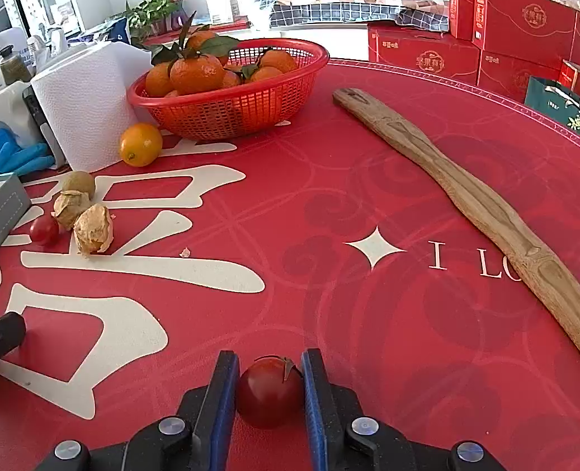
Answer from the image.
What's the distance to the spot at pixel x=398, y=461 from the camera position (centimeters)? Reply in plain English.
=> It's about 5.9 centimeters away.
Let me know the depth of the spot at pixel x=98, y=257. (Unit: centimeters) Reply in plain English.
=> Somewhere near 18.2 centimeters.
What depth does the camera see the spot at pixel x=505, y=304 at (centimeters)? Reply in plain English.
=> Somewhere near 13.6 centimeters.
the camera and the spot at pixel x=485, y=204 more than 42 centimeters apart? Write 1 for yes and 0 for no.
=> 0
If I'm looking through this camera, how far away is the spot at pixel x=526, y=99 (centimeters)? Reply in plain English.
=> About 97.5 centimeters from the camera.
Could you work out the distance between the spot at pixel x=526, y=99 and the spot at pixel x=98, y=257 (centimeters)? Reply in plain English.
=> Looks like 136.2 centimeters.
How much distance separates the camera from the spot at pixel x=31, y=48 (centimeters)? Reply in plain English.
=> Around 25.5 centimeters.
